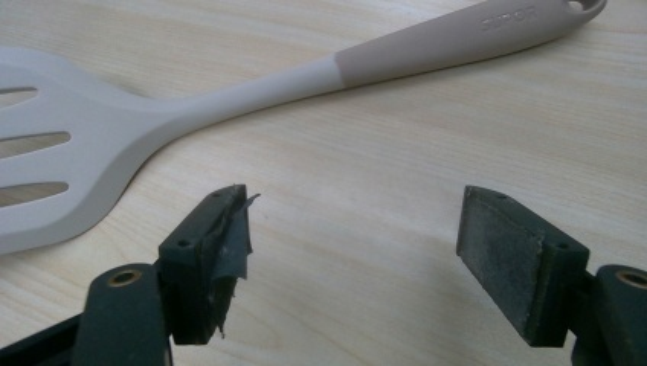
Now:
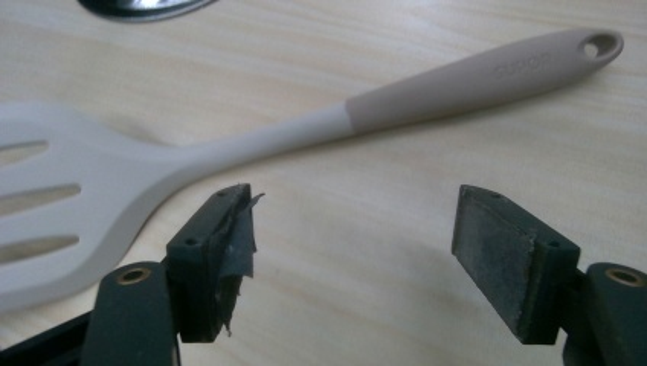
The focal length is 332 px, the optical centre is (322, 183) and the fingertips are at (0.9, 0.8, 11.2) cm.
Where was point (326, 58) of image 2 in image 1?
[313, 17]
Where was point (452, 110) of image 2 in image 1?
[438, 60]
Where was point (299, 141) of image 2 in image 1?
[289, 94]
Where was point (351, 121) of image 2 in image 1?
[341, 74]
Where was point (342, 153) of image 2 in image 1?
[333, 106]
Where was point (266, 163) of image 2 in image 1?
[256, 117]
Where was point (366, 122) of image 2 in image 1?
[356, 75]
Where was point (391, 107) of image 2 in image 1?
[379, 58]
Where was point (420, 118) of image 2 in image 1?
[408, 69]
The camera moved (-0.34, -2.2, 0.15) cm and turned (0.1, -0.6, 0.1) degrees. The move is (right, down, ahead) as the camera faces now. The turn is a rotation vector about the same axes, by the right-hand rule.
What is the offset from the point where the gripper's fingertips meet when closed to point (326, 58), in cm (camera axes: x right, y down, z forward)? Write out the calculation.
Match in image 1: (313, 17)
Lens distortion: small
With the camera's turn undone = (313, 17) rotated by (-0.1, 0.6, -0.1) degrees = (316, 18)
Parallax in y = 18 - 58 = -40 px
Pixels from centre = 18 - 183 = -165 px
Depth = (focal length * move down - pixels from centre * move ahead) / parallax = (332 * (-2.2) - (-165) * 0.15) / (-40) = (-730.4 - (-24.75)) / (-40) = -705.65 / (-40) = 17.6 cm
Right of the camera = (x - centre x) * depth / focal length = (326 - 322) * 17.6 / 332 = 0.2 cm
Down from the camera = (y - centre y) * depth / focal length = (58 - 183) * 17.6 / 332 = -6.6 cm
Offset = (right, down, depth) - fingertips = (0.2, -6.6, 17.6) - (0.9, 0.8, 11.2) = (-0.7, -7.4, 6.4) cm
Between the fingers? no
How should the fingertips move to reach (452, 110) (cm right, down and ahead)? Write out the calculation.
Match in image 1: (438, 60)
Lens distortion: small
With the camera's turn undone = (438, 60) rotated by (-0.1, 0.6, -0.1) degrees = (442, 60)
Parallax in y = 60 - 110 = -50 px
Pixels from centre = 60 - 183 = -123 px
Depth = (focal length * move down - pixels from centre * move ahead) / parallax = (332 * (-2.2) - (-123) * 0.15) / (-50) = (-730.4 - (-18.45)) / (-50) = -711.95 / (-50) = 14.2 cm
Right of the camera = (x - centre x) * depth / focal length = (452 - 322) * 14.2 / 332 = 5.6 cm
Down from the camera = (y - centre y) * depth / focal length = (110 - 183) * 14.2 / 332 = -3.1 cm
Offset = (right, down, depth) - fingertips = (5.6, -3.1, 14.2) - (0.9, 0.8, 11.2) = (4.7, -3.9, 3.0) cm
Between the fingers? no
